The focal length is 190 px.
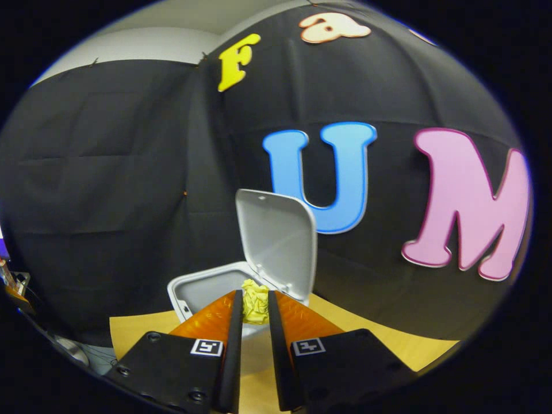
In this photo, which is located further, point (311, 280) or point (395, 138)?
point (395, 138)

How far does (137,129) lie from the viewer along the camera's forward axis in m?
0.617

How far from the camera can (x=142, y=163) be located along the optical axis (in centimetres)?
66.8

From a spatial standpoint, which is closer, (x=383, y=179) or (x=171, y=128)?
(x=383, y=179)

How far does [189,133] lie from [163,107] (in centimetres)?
22.4

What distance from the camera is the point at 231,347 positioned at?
0.190 feet

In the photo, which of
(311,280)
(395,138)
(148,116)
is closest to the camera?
(311,280)

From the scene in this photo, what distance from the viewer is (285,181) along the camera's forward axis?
0.539 m

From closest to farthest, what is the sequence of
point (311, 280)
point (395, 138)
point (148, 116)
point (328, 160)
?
point (311, 280) < point (395, 138) < point (328, 160) < point (148, 116)

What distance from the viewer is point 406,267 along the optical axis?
0.382m

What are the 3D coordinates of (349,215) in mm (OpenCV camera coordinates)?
(192, 23, 450)

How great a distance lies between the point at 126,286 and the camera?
0.700 meters

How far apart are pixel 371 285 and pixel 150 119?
3.869ft

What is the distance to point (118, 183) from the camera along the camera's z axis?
0.615 metres

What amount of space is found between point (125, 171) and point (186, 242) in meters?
0.500

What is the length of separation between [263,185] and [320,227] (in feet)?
0.865

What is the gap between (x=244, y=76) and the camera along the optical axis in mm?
528

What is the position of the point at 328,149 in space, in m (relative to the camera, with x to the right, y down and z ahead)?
(0.136, -0.165, 0.440)

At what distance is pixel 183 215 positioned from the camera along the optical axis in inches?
31.26

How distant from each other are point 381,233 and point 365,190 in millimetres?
133

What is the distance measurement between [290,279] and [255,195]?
0.584ft

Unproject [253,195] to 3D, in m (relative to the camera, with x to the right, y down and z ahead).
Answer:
(-0.038, -0.022, 0.313)

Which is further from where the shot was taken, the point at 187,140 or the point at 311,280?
the point at 187,140
